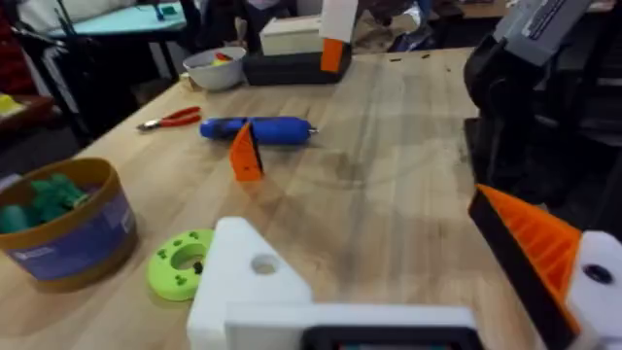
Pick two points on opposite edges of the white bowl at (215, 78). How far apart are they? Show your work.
Real size ≈ 12.0 cm
Edge pixels: (190, 74), (241, 65)
Size in pixels = √((241 − 190)² + (74 − 65)²) = 52 px
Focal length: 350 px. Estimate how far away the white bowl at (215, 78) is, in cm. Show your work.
Depth = focal length × real size / size in pixels = 350 × 12.0 / 52 = 80.8 cm
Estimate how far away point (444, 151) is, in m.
0.520
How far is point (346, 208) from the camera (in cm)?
44.6
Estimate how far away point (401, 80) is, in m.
0.757
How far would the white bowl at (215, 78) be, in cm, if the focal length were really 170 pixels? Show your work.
Depth = focal length × real size / size in pixels = 170 × 12.0 / 52 = 39.2 cm
